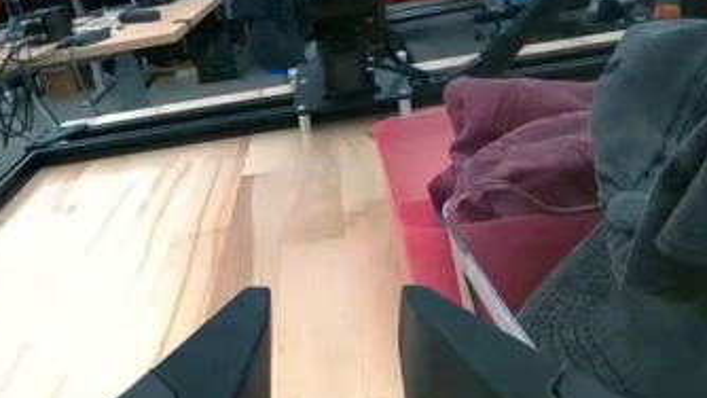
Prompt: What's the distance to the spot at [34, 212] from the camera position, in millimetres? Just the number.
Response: 656

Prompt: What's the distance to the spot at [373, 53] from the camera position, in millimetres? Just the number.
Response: 774

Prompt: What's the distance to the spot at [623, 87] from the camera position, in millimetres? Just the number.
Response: 281

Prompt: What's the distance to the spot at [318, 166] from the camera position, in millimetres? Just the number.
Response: 657

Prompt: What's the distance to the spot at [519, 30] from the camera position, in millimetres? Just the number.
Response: 779

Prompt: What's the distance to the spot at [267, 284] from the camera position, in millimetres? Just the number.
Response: 474

